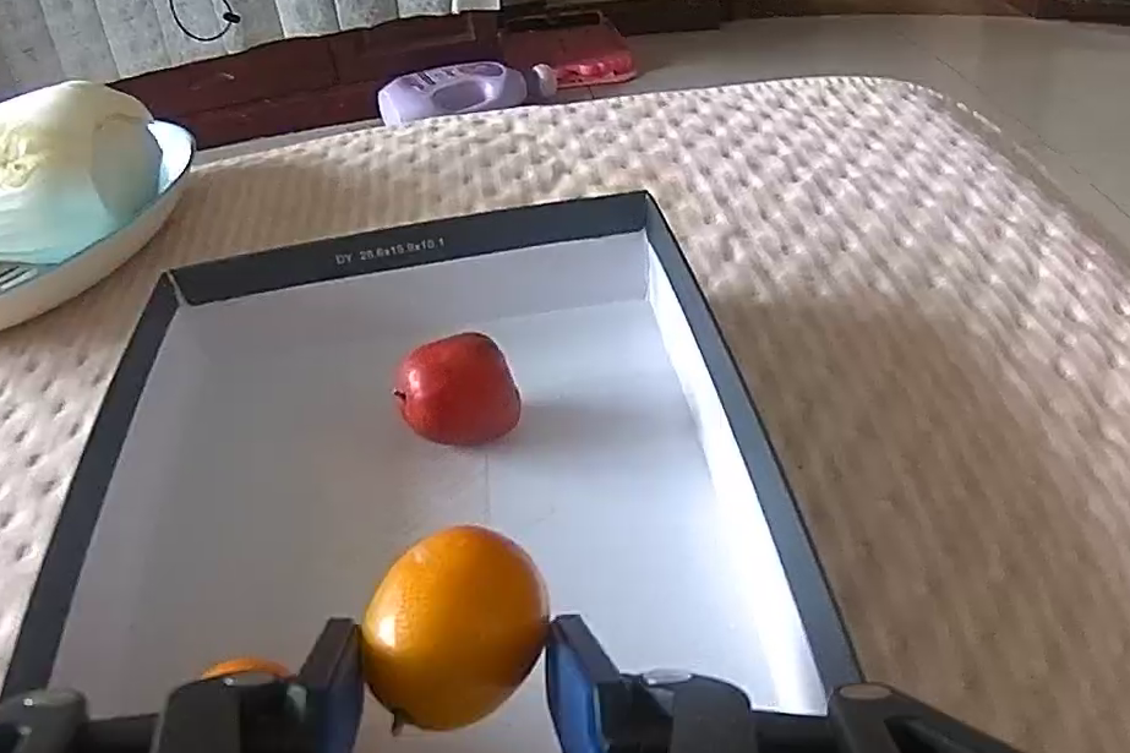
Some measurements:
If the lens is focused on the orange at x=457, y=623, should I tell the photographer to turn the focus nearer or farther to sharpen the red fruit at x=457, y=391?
farther

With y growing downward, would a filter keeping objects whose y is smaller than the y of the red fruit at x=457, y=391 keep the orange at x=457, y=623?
no

